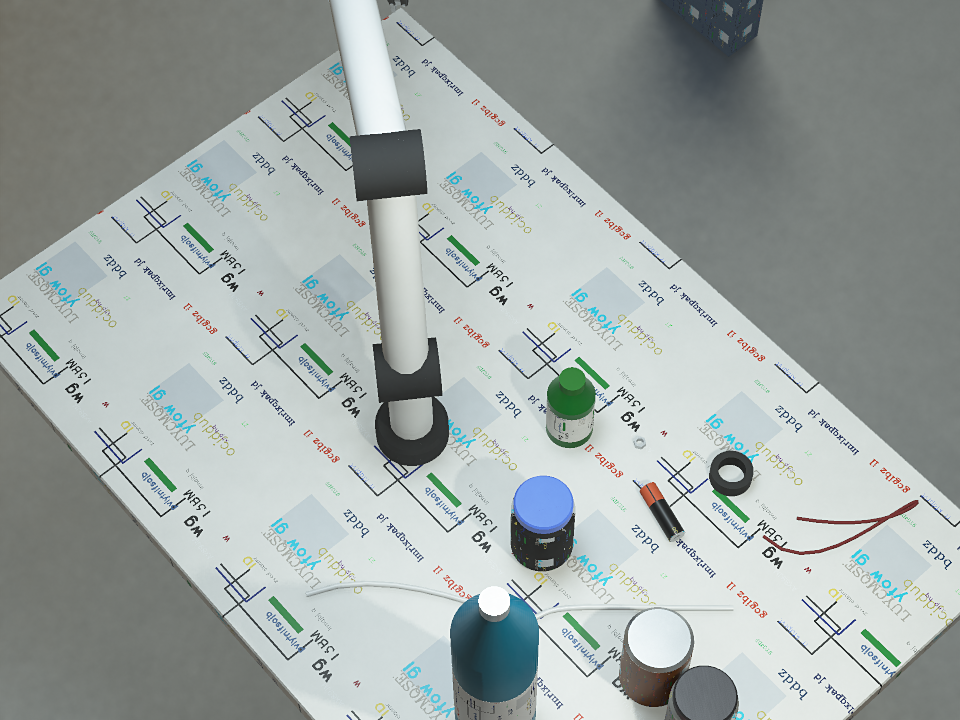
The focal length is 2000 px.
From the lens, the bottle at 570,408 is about 2.26 m away.
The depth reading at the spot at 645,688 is 2.13 m.
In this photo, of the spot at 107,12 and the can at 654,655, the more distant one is the spot at 107,12.
